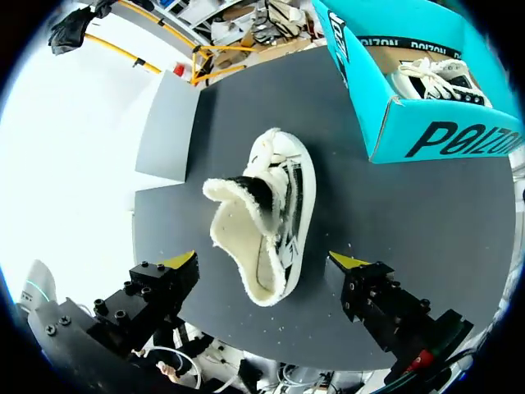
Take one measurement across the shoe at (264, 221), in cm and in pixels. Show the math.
Real span ≈ 14.9 cm
Opposite edges: (224, 249), (315, 187)
Span in the image = √((315 - 224)² + (249 - 187)²) = 110 px
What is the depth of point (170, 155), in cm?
36.8
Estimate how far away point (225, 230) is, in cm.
21.2
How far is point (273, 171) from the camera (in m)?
0.204
